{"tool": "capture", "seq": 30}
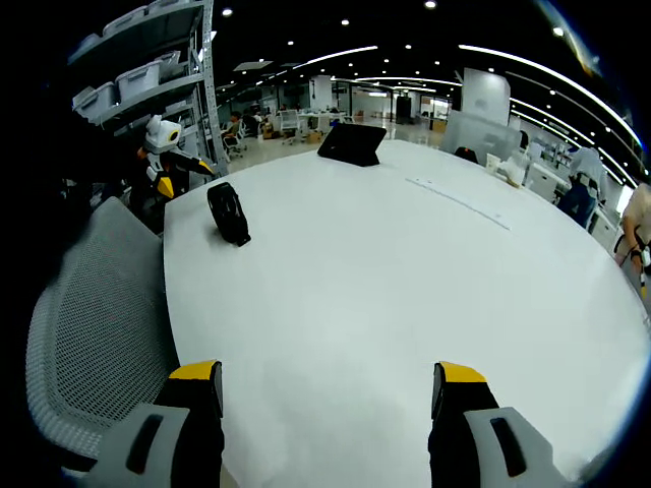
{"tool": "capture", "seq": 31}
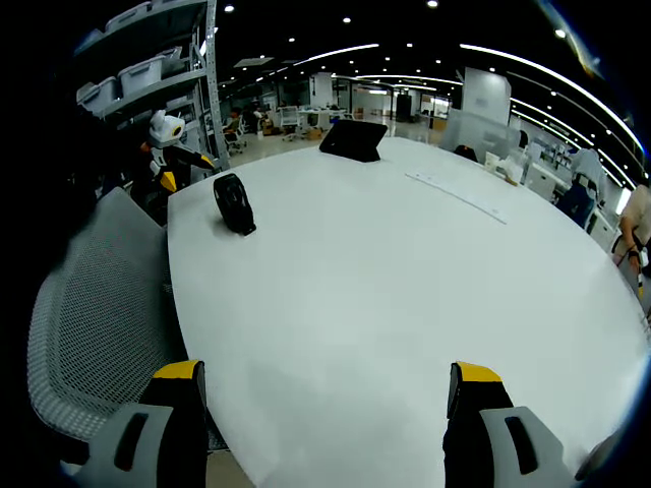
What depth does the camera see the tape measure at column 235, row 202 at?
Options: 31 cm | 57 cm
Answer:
31 cm
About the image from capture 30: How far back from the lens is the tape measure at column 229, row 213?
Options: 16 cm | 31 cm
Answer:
31 cm
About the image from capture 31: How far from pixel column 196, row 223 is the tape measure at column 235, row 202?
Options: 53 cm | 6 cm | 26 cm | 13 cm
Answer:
13 cm
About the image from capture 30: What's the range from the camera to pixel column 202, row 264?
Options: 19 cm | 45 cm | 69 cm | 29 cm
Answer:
29 cm
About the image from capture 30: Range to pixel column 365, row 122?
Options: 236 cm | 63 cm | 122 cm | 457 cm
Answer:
457 cm
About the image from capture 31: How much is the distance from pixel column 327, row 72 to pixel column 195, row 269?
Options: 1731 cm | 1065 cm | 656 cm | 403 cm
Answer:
656 cm
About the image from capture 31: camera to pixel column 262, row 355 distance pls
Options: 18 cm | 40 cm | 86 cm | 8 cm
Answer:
18 cm
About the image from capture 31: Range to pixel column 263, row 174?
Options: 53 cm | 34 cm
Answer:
53 cm
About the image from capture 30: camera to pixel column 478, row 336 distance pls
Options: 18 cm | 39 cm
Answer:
18 cm
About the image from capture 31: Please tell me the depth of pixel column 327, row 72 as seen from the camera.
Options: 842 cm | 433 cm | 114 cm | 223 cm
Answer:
433 cm
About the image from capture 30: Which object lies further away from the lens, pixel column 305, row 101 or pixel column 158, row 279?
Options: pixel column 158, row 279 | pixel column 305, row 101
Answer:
pixel column 305, row 101
